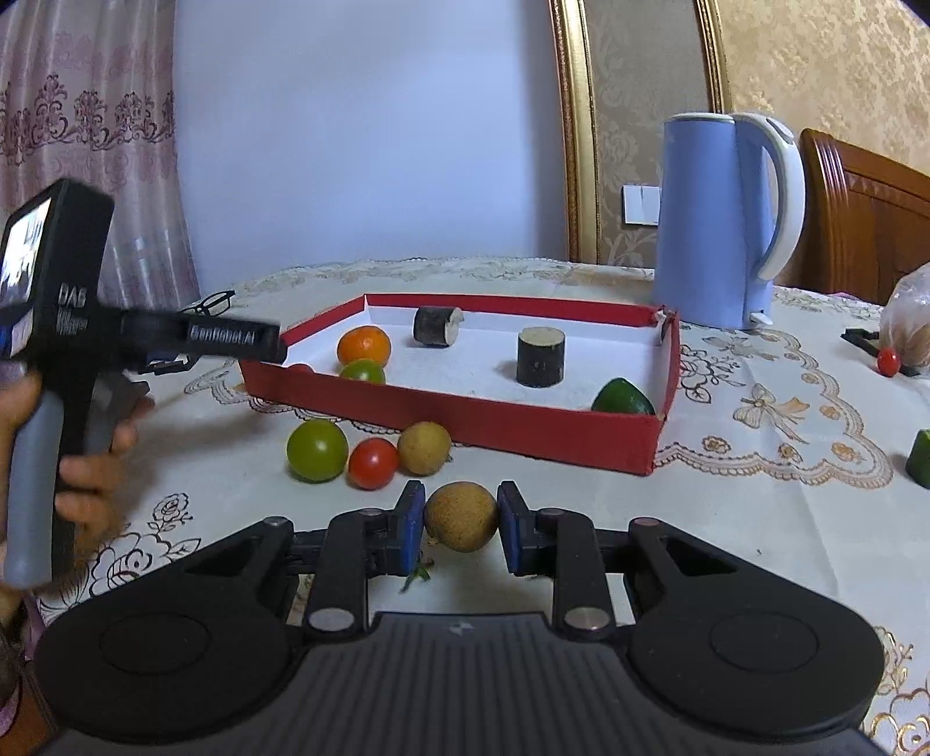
After swapping the positions of the brown round fruit at column 461, row 516 and the blue kettle in an editor, which side of the blue kettle is the brown round fruit at column 461, row 516 on, right or left? right
Reading the photo row by row from the top, which of the blue kettle or the tan fruit at column 425, row 448 would you reach first? the blue kettle
If a robot asked for the rightmost of the tan fruit at column 425, row 448 and the blue kettle picked the tan fruit at column 425, row 448, did it make a mistake? yes
If the green tomato at column 317, row 449 slid sideways at a constant speed, which way, right or left, would get it out of the photo sooner? left
Were the wrist camera rolled upside down about its lens axis, would the green tomato at column 317, row 449 show up to the left or right of the brown round fruit at column 461, row 516? right
To focus on the green tomato at column 317, row 449 instead of the blue kettle, should a photographer set the lens nearer or farther? nearer
